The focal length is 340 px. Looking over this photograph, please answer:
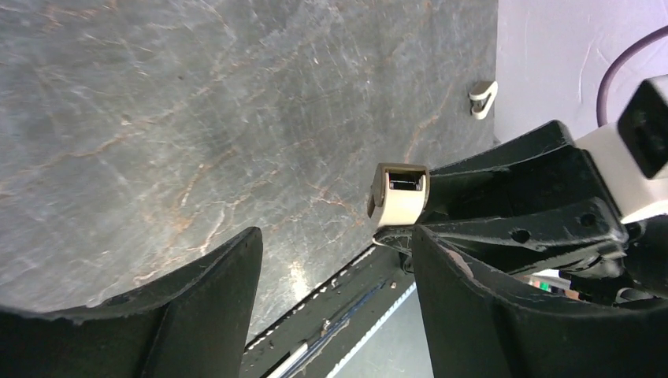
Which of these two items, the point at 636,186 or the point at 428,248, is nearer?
the point at 428,248

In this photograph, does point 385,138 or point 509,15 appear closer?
point 385,138

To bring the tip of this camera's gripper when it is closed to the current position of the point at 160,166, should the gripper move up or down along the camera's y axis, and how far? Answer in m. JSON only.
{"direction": "up", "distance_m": 0.034}

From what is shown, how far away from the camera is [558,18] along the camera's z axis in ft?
1.88

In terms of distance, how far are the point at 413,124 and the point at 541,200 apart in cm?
26.3

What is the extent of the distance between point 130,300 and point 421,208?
0.15 m

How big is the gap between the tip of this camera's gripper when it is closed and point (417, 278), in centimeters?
4.0

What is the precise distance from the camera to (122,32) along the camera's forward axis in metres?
0.20

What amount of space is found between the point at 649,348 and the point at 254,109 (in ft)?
0.88

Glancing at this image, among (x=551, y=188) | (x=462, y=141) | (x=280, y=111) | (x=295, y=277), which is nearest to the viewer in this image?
(x=551, y=188)

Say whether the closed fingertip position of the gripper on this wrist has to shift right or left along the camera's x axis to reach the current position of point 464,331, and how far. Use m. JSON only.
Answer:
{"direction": "right", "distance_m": 0.034}

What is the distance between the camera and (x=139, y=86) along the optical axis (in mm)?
208

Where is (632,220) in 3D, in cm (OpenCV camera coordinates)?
(16.3, 1.7, 18.8)

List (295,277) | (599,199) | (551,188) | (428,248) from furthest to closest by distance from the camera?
(295,277), (551,188), (599,199), (428,248)

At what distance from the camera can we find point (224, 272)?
99mm

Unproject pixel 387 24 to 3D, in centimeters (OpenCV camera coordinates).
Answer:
(5.3, -18.4, 37.5)

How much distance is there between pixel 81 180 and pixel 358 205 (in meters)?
0.26

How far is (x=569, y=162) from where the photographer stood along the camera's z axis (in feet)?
0.66

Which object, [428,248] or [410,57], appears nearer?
[428,248]

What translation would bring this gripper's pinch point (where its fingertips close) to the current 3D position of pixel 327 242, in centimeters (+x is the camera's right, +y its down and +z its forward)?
(-1.1, 3.7, 21.6)

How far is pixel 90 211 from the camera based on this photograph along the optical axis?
0.20 metres

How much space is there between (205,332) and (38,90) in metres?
0.17

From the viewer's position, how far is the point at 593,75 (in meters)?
0.57

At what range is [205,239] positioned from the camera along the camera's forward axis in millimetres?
259

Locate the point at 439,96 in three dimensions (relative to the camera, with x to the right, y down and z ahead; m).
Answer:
(0.144, -0.135, 0.491)

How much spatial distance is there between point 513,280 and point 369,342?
41.7 centimetres

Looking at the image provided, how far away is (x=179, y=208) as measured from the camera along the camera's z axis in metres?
0.24
